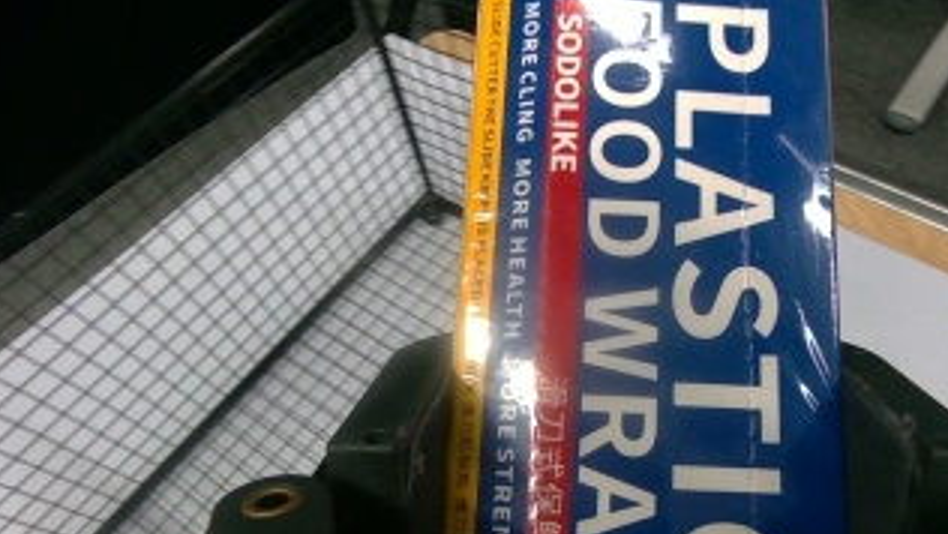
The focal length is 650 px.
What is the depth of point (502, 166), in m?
0.093
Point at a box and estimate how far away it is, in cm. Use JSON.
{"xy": [679, 340], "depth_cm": 8.7}
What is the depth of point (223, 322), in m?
0.399
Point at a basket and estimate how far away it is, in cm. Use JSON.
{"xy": [154, 340], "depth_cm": 39.4}
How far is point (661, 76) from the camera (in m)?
0.096
